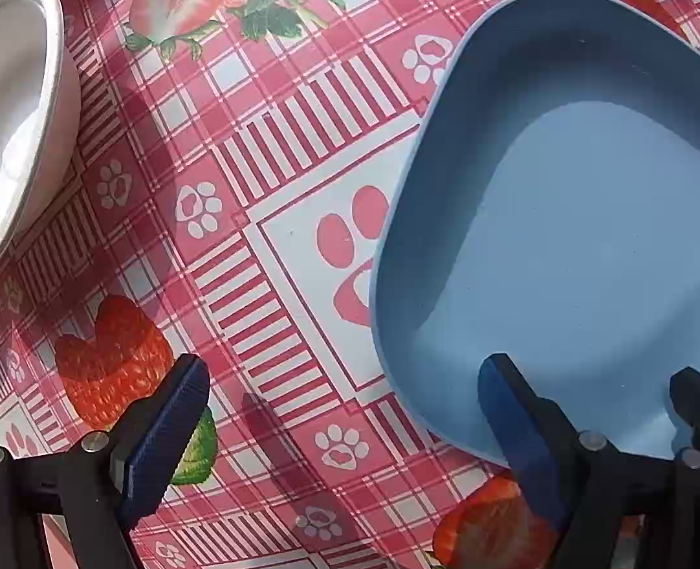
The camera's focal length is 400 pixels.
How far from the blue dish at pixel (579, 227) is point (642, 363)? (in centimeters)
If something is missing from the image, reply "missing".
5.9 centimeters
